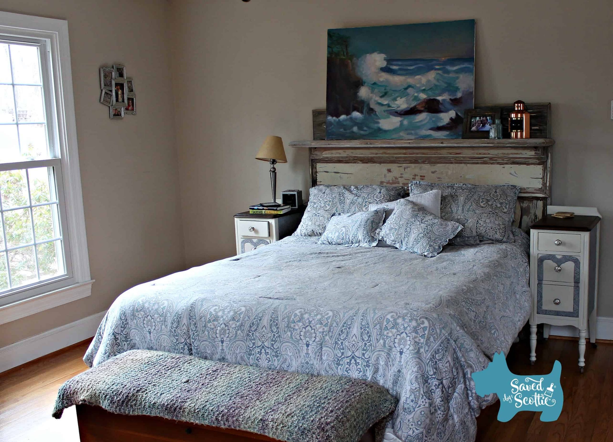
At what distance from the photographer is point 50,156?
3.96 meters

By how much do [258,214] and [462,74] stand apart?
1782 mm

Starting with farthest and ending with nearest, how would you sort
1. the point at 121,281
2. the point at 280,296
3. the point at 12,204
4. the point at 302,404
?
the point at 121,281 > the point at 12,204 > the point at 280,296 > the point at 302,404

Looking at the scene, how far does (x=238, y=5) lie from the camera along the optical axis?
15.4 feet

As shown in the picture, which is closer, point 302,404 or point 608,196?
point 302,404

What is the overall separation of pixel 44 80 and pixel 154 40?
3.93ft

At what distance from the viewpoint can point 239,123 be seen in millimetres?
4836

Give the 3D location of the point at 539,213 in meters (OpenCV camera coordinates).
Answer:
(1.56, -0.05, 3.93)

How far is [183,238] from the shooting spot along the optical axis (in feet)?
17.1

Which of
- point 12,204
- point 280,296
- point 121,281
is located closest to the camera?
point 280,296

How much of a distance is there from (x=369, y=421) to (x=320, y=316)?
0.49m

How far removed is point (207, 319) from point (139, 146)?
99.3 inches

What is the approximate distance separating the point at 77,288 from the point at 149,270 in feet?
2.57

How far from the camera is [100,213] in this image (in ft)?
14.2

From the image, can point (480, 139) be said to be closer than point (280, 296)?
No

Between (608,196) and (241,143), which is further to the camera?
(241,143)

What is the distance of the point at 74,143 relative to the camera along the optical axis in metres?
4.05

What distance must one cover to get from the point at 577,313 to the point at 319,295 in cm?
175

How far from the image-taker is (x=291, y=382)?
2201 millimetres

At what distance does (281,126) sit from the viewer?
185 inches

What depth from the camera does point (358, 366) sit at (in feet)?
7.50

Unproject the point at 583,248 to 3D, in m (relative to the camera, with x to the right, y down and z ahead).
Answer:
(1.58, 0.15, 3.34)

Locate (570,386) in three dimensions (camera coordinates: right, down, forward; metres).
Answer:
(1.42, 0.90, 3.16)
